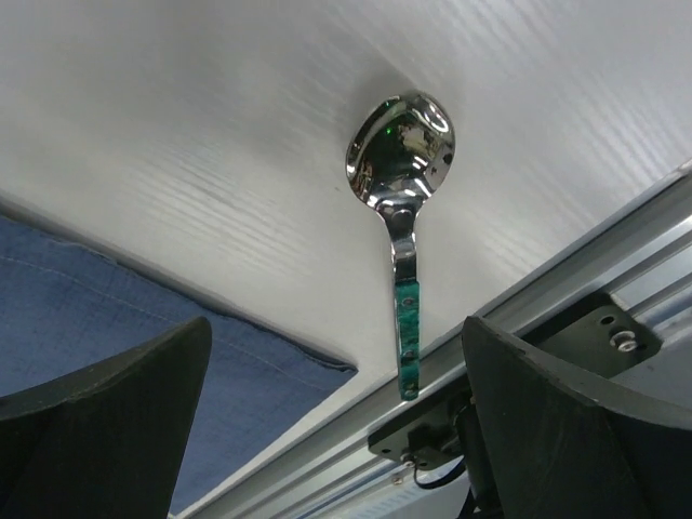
Q: In this picture, how far from the camera is the surface at (293, 465)? Give it in millimetres. Number only.
A: 349
Q: The surface at (361, 333) and the surface at (603, 31): which is further from the camera?
A: surface at (361, 333)
Q: Tell me the distance from the camera to the surface at (98, 421). Give it in millimetres. Number only.
A: 80
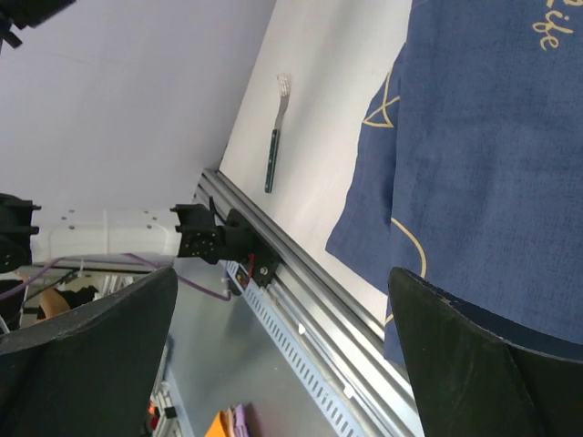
Q: In this picture, how far from the camera is the surface at (219, 197)? Give it in millimetres. Number only.
A: 797
Q: The surface at (45, 138) and the surface at (571, 106): which is further from the camera?
A: surface at (45, 138)
Q: Tell me the distance from the camera to the surface at (522, 423). Give it in millimetres. Number only.
A: 67
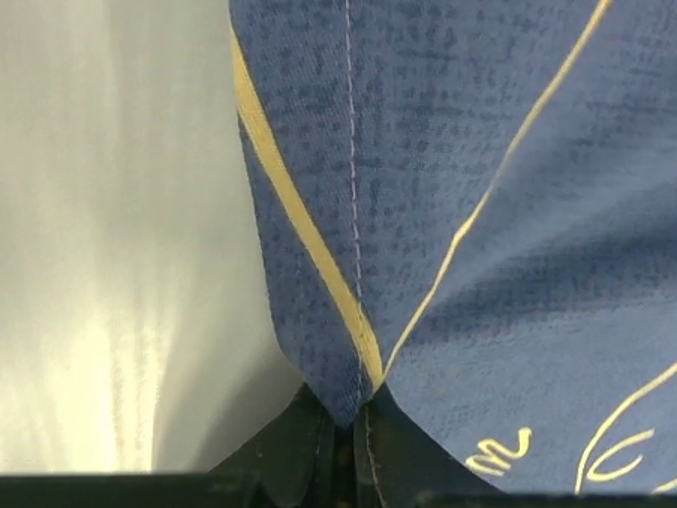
Q: In this picture, how far from the camera is the surface at (277, 51)? Give it in millimetres. Number only.
A: 111
Q: The surface at (480, 71) and the surface at (578, 192): which is further from the camera?
A: surface at (578, 192)
Q: Tell me the distance from the camera to the surface at (240, 358). Give it in millimetres. Number only.
A: 170
